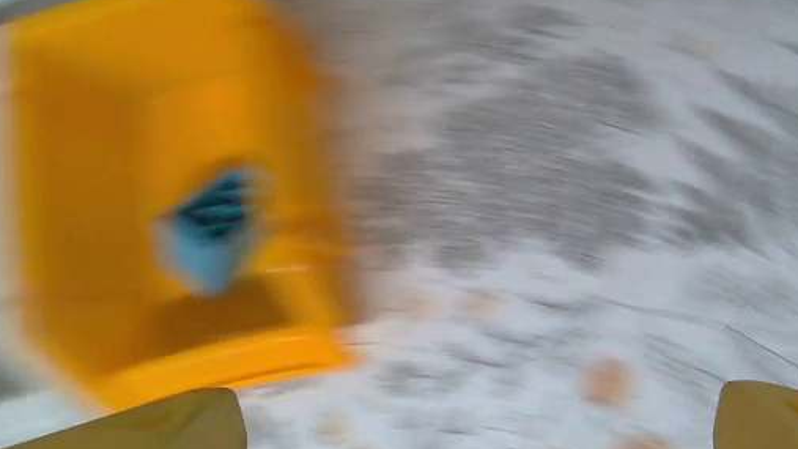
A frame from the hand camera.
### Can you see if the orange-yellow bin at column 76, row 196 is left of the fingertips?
Yep

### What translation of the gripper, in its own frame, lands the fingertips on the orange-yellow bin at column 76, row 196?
Left 18.1 centimeters / down 5.3 centimeters / forward 18.1 centimeters

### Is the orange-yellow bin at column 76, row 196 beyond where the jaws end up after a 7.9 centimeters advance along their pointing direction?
Yep

